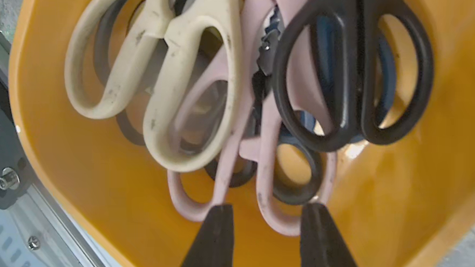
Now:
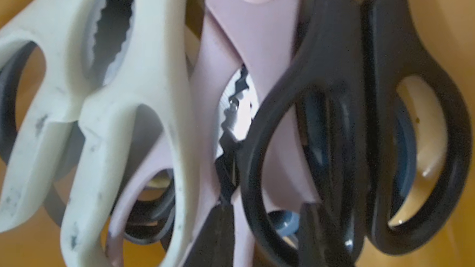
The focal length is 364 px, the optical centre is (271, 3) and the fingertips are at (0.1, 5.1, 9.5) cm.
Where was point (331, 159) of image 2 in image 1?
[335, 76]
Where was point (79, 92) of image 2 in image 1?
[167, 16]
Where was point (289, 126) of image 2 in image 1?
[306, 44]
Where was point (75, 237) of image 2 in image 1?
[154, 120]
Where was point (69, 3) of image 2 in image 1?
out of view
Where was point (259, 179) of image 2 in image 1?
[285, 75]
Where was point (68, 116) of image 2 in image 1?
[158, 32]
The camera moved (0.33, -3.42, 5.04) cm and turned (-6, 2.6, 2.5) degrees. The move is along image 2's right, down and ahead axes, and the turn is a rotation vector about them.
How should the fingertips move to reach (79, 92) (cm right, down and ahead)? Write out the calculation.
In image 1: (167, 16)
Lens distortion: small
Corrected for the turn = (167, 16) rotated by (6, -2.6, -2.5) degrees = (149, -17)
Shift in y = -17 - 92 = -109 px
Pixels from centre = -17 - 3 = -20 px
Depth = (focal length * move down - pixels from centre * move ahead) / shift = (364 * (-3.42) - (-20) * 5.04) / (-109) = (-1244.88 - (-100.8)) / (-109) = -1144.08 / (-109) = 10.5 cm
Right of the camera: about -5.5 cm
Down from the camera: about 2.4 cm
From the fingertips = (right, down, depth) - fingertips = (-5.5, 2.4, 10.5) - (0.1, 5.1, 9.5) = (-5.6, -2.7, 1.0) cm
Would closing now pinch that exact spot? no
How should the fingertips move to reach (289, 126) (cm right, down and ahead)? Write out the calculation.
In image 1: (306, 44)
Lens distortion: small
Corrected for the turn = (306, 44) rotated by (6, -2.6, -2.5) degrees = (290, 4)
Shift in y = 4 - 126 = -122 px
Pixels from centre = 4 - 3 = 1 px
Depth = (focal length * move down - pixels from centre * move ahead) / shift = (364 * (-3.42) - 1 * 5.04) / (-122) = (-1244.88 - 5.04) / (-122) = -1249.92 / (-122) = 10.2 cm
Right of the camera: about 0.5 cm
Down from the camera: about 3.2 cm
From the fingertips = (right, down, depth) - fingertips = (0.5, 3.2, 10.2) - (0.1, 5.1, 9.5) = (0.4, -1.9, 0.7) cm
Would closing now pinch that exact spot? maybe
